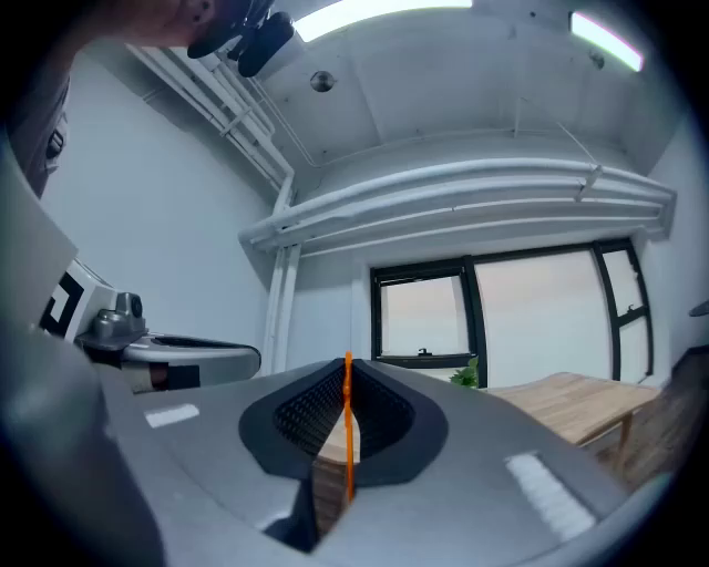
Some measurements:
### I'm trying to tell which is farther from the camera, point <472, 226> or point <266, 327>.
Point <266, 327>.

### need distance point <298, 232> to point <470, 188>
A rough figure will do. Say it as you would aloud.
One hundred thirty-two centimetres.

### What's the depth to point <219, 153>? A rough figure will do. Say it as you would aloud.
One hundred fifteen centimetres.

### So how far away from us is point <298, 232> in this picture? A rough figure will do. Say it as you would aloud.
One hundred thirty-five centimetres.

